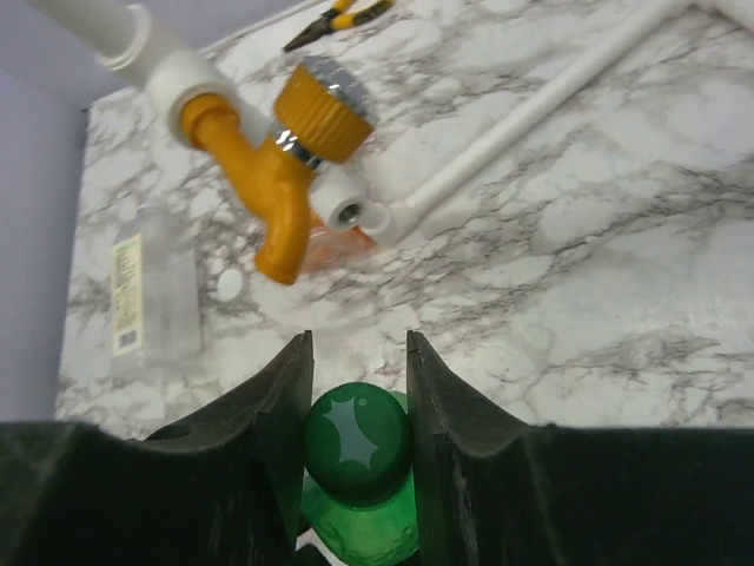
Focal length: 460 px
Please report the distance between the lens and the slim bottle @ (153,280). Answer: 53.9 cm
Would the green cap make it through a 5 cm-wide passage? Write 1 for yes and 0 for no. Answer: 1
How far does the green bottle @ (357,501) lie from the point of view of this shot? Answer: 11.9 cm
